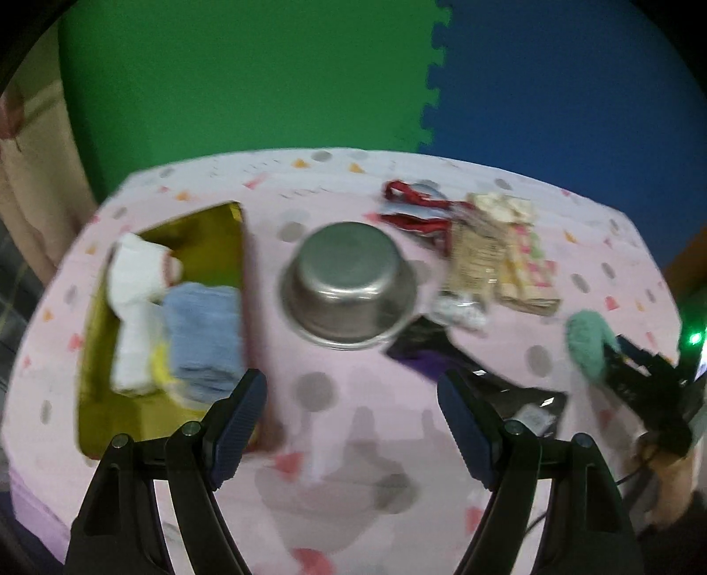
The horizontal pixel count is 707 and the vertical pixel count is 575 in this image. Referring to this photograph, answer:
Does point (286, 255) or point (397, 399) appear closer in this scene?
point (397, 399)

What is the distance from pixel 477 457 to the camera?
7.0 cm

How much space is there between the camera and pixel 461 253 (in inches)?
9.25

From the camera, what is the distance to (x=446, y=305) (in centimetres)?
21.8

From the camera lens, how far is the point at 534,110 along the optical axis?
0.288m

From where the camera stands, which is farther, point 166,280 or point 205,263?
point 205,263

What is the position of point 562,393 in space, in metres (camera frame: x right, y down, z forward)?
(0.159, 0.070, 0.150)

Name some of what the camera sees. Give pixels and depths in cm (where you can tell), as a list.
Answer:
- dark packet [446, 358]
- yellow-lined box [207, 239]: 27.2 cm
- upturned steel bowl [348, 288]: 19.9 cm
- blue towel [205, 327]: 16.2 cm

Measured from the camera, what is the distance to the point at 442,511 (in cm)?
14.1

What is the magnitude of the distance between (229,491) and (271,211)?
0.966 feet

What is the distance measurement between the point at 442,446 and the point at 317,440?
0.090 m

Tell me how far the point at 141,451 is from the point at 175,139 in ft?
1.810

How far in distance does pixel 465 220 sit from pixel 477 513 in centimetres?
26.2

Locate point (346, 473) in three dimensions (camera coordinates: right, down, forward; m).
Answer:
(-0.003, 0.118, 0.159)

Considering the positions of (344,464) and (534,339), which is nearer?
(344,464)

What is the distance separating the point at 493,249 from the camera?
9.56 inches

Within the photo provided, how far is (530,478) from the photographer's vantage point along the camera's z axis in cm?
4.7

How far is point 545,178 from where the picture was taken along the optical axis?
0.382 metres
